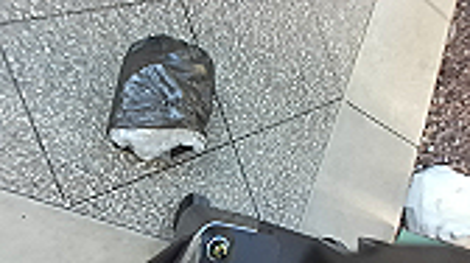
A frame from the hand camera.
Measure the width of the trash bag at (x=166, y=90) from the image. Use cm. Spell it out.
twenty-six centimetres

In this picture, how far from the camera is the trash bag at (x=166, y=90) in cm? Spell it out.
seventy centimetres

